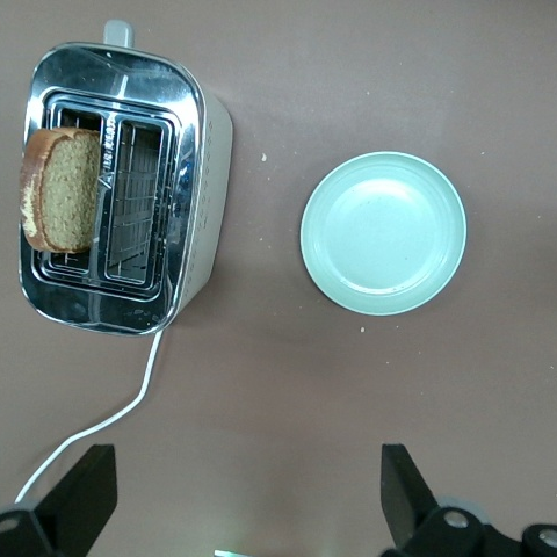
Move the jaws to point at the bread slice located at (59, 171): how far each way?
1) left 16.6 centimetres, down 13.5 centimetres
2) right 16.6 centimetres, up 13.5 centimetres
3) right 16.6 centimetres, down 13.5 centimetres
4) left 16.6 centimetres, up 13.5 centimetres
4) left 16.6 centimetres, up 13.5 centimetres
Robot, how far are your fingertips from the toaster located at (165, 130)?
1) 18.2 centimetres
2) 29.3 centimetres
2) 29.3 centimetres
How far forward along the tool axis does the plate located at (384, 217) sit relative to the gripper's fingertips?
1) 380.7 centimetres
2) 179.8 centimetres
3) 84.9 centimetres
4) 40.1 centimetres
4) 40.1 centimetres
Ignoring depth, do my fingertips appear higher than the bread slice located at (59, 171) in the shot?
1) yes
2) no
2) no
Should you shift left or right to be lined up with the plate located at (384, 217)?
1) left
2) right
2) right
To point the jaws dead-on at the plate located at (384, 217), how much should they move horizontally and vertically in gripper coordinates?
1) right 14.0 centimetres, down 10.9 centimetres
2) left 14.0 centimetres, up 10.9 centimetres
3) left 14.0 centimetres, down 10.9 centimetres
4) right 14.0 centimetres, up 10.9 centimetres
4) right 14.0 centimetres, up 10.9 centimetres
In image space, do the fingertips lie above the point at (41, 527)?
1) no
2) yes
2) yes
